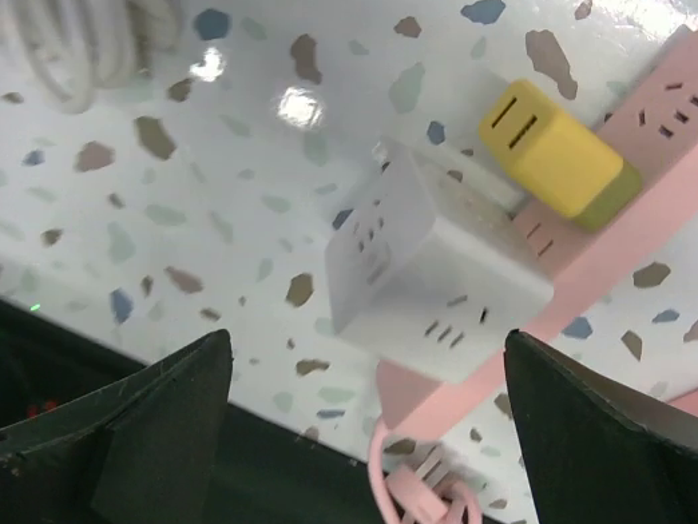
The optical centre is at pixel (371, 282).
Describe the yellow plug's position with the gripper's fingertips as the reference point: three values x, y, z in inches, camera axes x forward, y left, z up.
0.5, -2.1, 2.4
